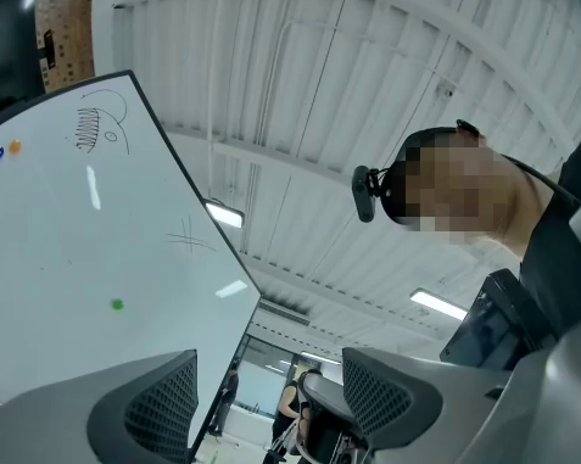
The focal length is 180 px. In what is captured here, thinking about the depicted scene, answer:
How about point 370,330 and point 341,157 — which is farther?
point 370,330

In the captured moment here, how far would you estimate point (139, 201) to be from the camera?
44.8cm

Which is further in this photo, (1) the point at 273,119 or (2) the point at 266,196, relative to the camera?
(2) the point at 266,196

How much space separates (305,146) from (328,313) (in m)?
2.957

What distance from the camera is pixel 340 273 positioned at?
100.71 inches

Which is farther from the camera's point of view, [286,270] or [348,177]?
[286,270]

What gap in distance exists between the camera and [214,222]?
0.739 m

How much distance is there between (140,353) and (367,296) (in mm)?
2974

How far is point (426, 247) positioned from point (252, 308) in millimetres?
1997

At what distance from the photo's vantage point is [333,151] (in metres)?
1.569

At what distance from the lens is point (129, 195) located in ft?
1.376

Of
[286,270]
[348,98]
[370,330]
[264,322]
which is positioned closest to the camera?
[348,98]

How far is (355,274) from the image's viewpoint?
248.7cm

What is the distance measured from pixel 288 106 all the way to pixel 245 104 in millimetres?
376

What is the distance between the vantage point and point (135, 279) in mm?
412

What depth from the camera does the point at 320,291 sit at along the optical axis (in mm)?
2817

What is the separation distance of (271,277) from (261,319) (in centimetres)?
195.5

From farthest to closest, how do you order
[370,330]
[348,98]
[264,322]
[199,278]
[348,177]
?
[264,322]
[370,330]
[348,177]
[348,98]
[199,278]

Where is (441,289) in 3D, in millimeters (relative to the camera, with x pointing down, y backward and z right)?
(734, -2152, 2162)

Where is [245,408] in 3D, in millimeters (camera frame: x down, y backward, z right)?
(4364, -3232, -1057)

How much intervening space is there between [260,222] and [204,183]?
84.0cm

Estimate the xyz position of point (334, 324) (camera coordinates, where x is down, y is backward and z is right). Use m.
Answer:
(1.962, -3.593, 0.974)

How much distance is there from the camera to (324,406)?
5.59 inches
